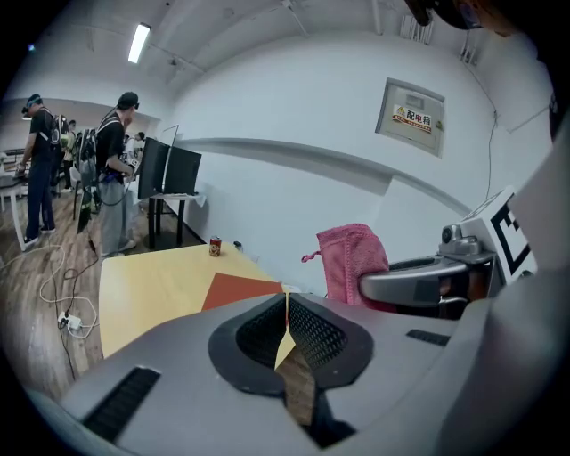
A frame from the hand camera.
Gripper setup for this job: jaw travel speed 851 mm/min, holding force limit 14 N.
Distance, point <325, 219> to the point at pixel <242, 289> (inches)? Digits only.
32.0
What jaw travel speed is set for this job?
851 mm/min
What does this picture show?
A gripper's view of a room with a pale yellow table, a pink fabric item held by another gripper, and people standing in the background.
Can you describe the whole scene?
A gripper with black textured fingers points toward a pale yellow table with a reddish-brown sheet and a small can on it. To the right, a second gripper holds a pink fabric item in front of a white wall. On the left, several people stand on a wood-look floor near dark monitors, with cables running along the ground.
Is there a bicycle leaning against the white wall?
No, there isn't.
